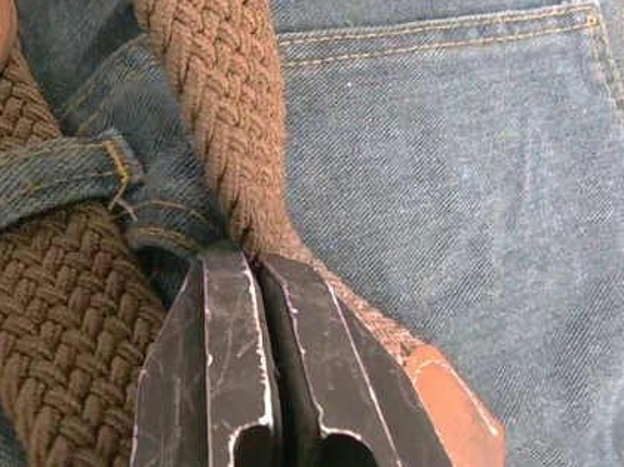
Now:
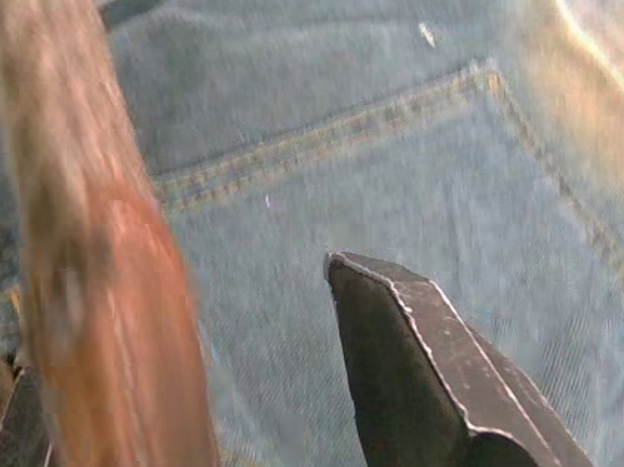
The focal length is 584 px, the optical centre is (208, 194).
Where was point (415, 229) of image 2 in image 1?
[486, 148]
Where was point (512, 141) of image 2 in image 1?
[596, 85]
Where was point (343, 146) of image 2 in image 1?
[431, 49]
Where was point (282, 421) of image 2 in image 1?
hidden
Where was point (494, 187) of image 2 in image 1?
[570, 126]
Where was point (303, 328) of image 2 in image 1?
[362, 218]
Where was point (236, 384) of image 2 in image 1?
hidden
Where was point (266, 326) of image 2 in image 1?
[327, 208]
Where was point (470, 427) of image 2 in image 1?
on the gripper
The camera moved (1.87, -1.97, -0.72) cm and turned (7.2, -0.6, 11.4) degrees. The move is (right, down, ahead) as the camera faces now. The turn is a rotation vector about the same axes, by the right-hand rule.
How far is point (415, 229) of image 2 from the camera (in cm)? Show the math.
Same point in image 1: (486, 148)
Lens distortion: small
Without the rotation = (486, 148) rotated by (-7.2, 0.6, -11.4) degrees = (484, 166)
Shift in x = 484 - 415 = 69 px
Pixels from centre = 484 - 208 = 276 px
Depth = (focal length * move right - pixels from centre * move ahead) / shift = (584 * 1.87 - 276 * (-0.72)) / 69 = (1092.08 - (-198.72)) / 69 = 1290.8 / 69 = 18.7 cm
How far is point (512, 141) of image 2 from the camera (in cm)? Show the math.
Same point in image 1: (596, 85)
Lens distortion: small
Without the rotation = (596, 85) rotated by (-7.2, 0.6, -11.4) degrees = (574, 85)
Shift in x = 574 - 512 = 62 px
Pixels from centre = 574 - 208 = 366 px
Depth = (focal length * move right - pixels from centre * move ahead) / shift = (584 * 1.87 - 366 * (-0.72)) / 62 = (1092.08 - (-263.52)) / 62 = 1355.6 / 62 = 21.9 cm
